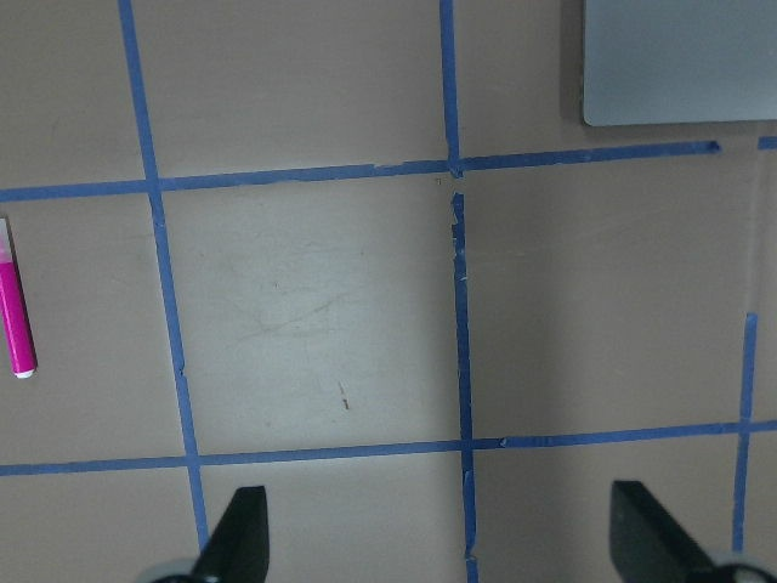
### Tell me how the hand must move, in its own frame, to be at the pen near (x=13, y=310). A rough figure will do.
Left: 13 in, up: 0 in, forward: 12 in

